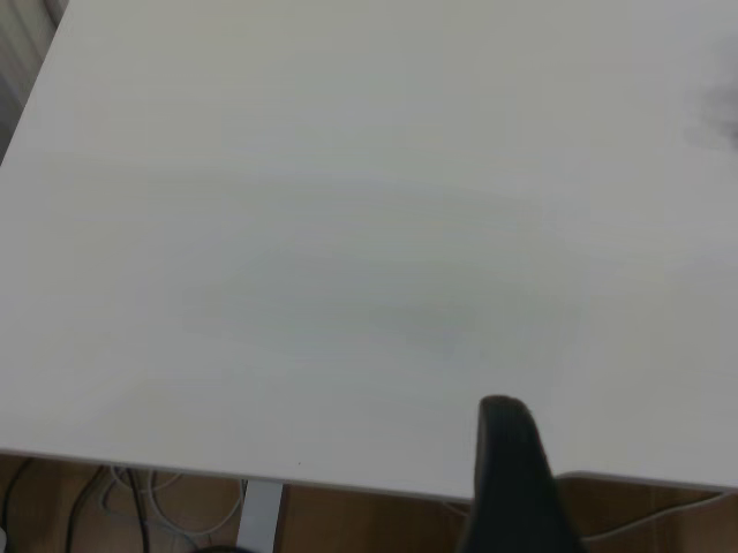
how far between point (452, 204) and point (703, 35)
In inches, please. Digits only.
11.2
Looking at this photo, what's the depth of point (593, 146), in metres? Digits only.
0.575
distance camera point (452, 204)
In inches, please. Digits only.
21.8
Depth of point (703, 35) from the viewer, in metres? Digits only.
0.623
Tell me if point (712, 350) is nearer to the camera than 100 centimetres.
Yes
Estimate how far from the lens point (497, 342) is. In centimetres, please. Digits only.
50.4
